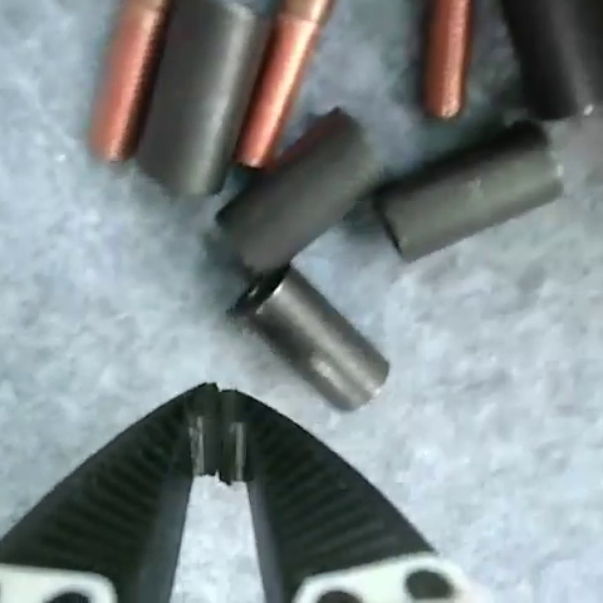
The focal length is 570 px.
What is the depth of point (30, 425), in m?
0.141
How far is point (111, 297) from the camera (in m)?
0.131
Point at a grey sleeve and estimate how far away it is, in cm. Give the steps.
Location: (319, 332)
Opposite edges: (256, 284), (376, 393)
Size in the image = √((376 − 256)² + (393 − 284)²) = 162 px
Actual size ≈ 3.6 cm
Depth = focal length × actual size / size in the image = 570 × 3.6 / 162 = 12.7 cm
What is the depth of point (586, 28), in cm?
10.2
